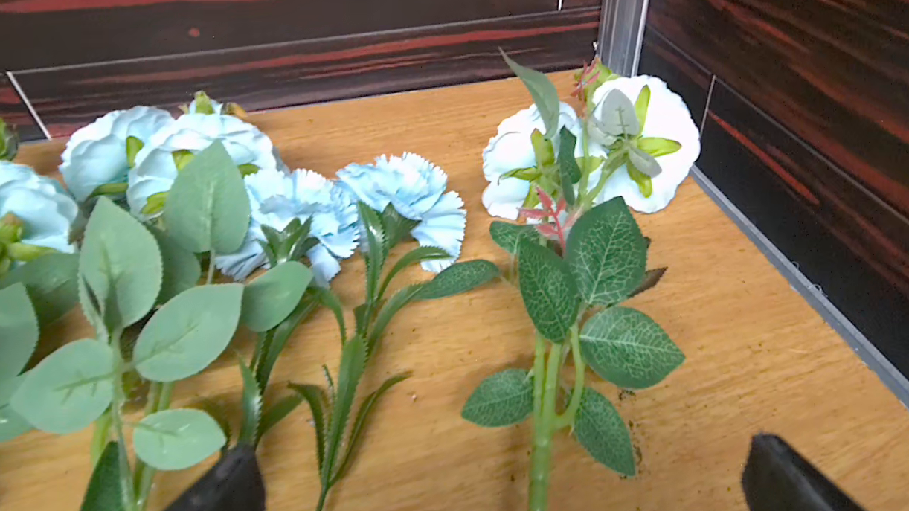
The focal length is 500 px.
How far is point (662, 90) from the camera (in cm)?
29.8
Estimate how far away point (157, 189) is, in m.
0.257
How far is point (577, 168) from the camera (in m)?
0.266
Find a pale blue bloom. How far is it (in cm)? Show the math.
Pixel: (399, 181)
Edge pixels: (375, 160), (460, 247)
Span in the image = sqrt((460 - 375)^2 + (247 - 160)^2) = 122 px
Physical span: about 6.6 cm
Depth = focal length * physical span / span in the image = 500 * 6.6 / 122 = 27.0 cm
